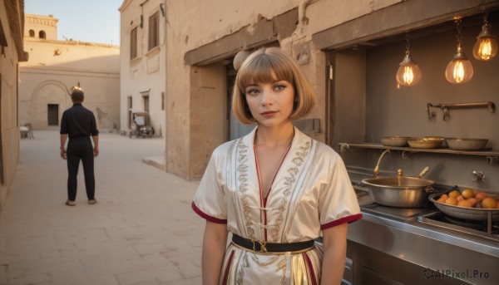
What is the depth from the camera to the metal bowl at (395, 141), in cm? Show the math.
Edge pixels: (380, 141), (407, 141)
Physical size parallel to the image plane ≈ 24.1 cm
Size in pixels = 407 - 380 = 27 px
Focal length ≈ 390 px
Depth = focal length * physical size / size in pixels = 390 * 24.1 / 27 = 348.1 cm
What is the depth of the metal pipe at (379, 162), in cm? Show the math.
Edge pixels: (386, 149), (374, 176)
Physical size parallel to the image plane ≈ 24.9 cm
Size in pixels = sqrt((386 - 374)^2 + (176 - 149)^2) = 30 px
Depth = focal length * physical size / size in pixels = 390 * 24.9 / 30 = 323.7 cm
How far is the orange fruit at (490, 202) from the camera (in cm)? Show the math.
Edge pixels: (481, 202), (498, 202)
Physical size parallel to the image plane ≈ 10.6 cm
Size in pixels = 498 - 481 = 17 px
Depth = focal length * physical size / size in pixels = 390 * 10.6 / 17 = 243.2 cm
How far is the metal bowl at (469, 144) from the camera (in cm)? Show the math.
Edge pixels: (446, 143), (488, 143)
Physical size parallel to the image plane ≈ 31.2 cm
Size in pixels = 488 - 446 = 42 px
Depth = focal length * physical size / size in pixels = 390 * 31.2 / 42 = 289.7 cm
